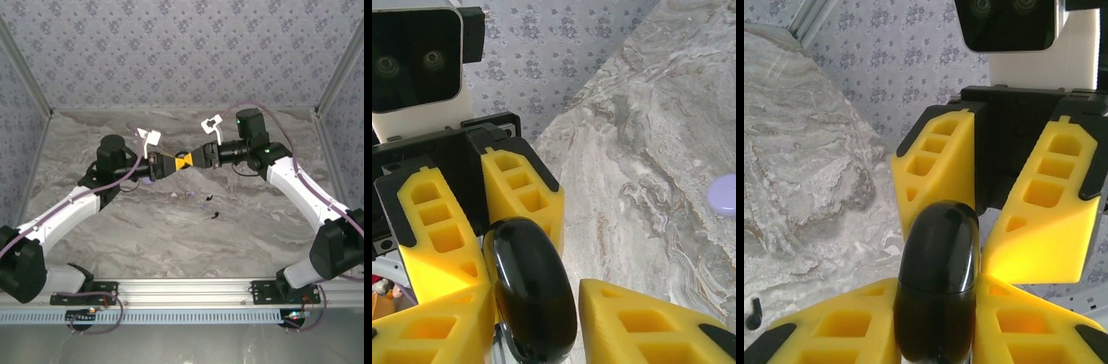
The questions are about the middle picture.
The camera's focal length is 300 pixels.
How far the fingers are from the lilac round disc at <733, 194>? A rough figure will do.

It measures 31 cm.

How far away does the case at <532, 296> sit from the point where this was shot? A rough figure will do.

It's about 8 cm away.

